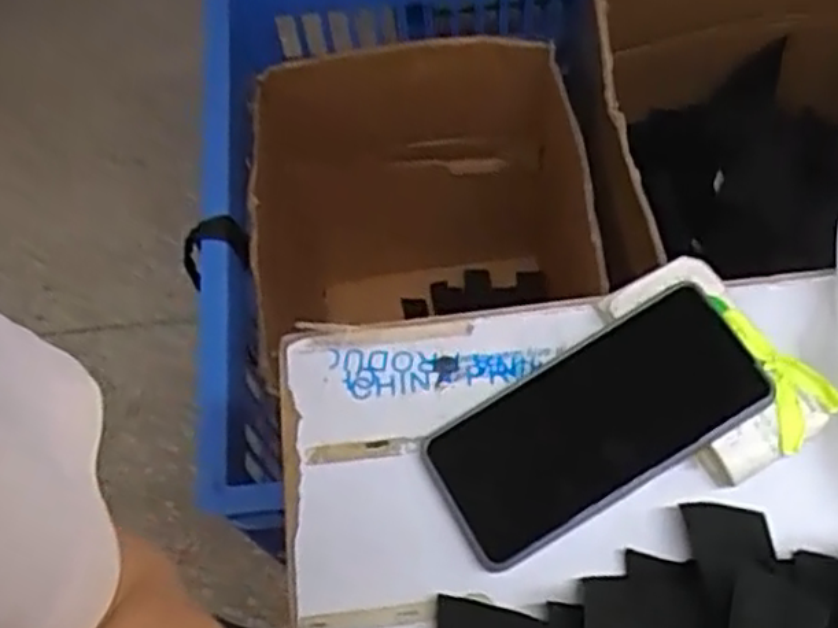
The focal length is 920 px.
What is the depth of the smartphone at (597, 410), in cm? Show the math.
Edge pixels: (453, 514), (737, 337)
Physical size parallel to the image plane: about 16.7 cm
Apparent size = sqrt((737 - 453)^2 + (514 - 337)^2) = 335 px
Distance = focal length * physical size / apparent size = 920 * 16.7 / 335 = 45.9 cm
